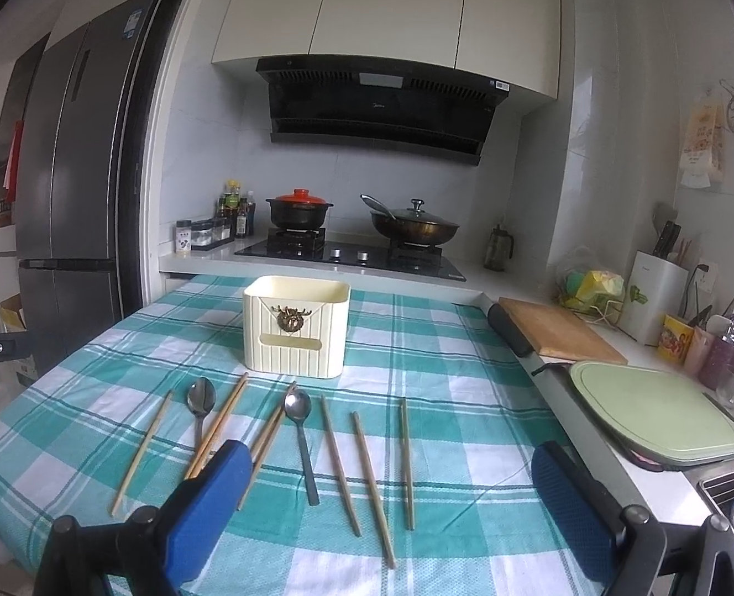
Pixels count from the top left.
camera-to-surface at [404, 229] distance: 110.4 cm.
additional distance the surface at [661, 270] beyond the surface at [552, 393]: 18.9 cm.
the surface at [394, 432] or the surface at [241, 226] farther away: The surface at [241, 226].
real distance the surface at [661, 270] to the surface at [241, 226]: 153.6 cm.
distance camera to the surface at [640, 270]: 73.9 cm.
lens-to-surface at [269, 301] distance: 48.2 cm.
dist the surface at [269, 301] to the surface at [640, 270]: 95.8 cm.
distance from the surface at [552, 393] to the surface at [394, 432]: 26.7 cm.
